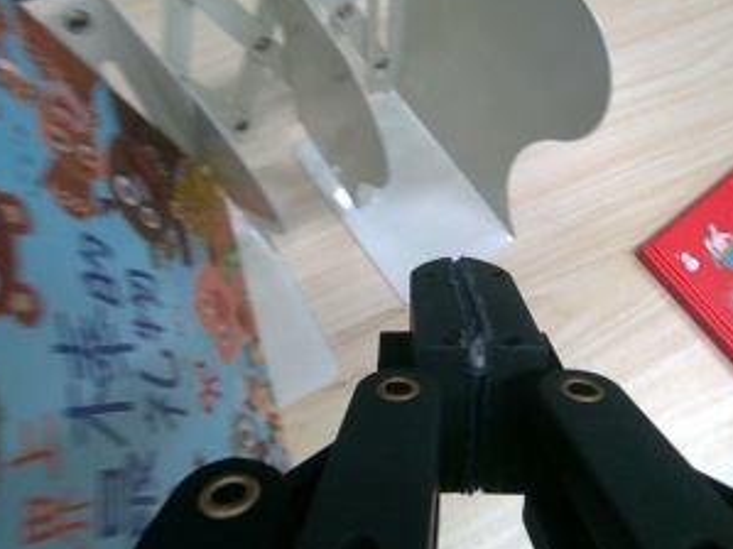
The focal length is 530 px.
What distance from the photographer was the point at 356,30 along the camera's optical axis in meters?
0.300

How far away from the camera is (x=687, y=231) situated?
33.4cm

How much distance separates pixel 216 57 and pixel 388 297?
21.1 cm

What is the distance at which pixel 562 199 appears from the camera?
1.150ft

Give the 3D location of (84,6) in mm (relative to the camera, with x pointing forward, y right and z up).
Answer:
(202, -103, 99)

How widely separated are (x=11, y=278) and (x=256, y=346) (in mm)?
171

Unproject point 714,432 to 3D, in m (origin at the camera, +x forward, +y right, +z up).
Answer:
(0.305, 0.210, -0.096)

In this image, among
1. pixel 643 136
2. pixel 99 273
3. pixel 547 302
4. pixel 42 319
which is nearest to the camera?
pixel 42 319

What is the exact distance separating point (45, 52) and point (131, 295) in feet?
0.298

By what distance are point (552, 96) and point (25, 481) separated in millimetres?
230

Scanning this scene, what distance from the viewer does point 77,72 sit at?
0.212 meters

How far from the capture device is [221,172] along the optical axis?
29.5cm

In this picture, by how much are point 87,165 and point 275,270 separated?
0.149 meters

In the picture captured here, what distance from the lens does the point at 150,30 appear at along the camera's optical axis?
1.265 feet

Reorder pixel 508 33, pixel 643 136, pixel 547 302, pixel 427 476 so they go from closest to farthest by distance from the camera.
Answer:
pixel 427 476 < pixel 508 33 < pixel 547 302 < pixel 643 136

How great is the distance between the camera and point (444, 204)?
34.7 cm

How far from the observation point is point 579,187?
1.160 feet

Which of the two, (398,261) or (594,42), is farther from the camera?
(398,261)

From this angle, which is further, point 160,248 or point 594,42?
point 160,248

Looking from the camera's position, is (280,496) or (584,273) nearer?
(280,496)

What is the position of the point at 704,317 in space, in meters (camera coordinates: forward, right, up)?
(0.317, 0.213, -0.027)

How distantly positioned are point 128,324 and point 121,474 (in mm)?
51

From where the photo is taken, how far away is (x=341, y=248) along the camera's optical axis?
13.33 inches
